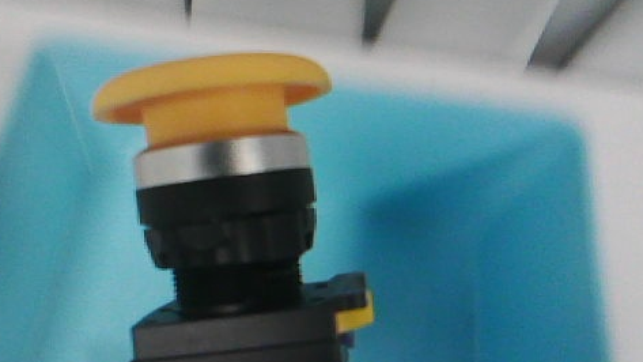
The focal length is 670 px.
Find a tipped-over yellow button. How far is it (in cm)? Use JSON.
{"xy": [233, 95], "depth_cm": 10.7}
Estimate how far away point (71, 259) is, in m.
0.349
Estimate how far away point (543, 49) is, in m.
0.429
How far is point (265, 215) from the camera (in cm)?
10.5
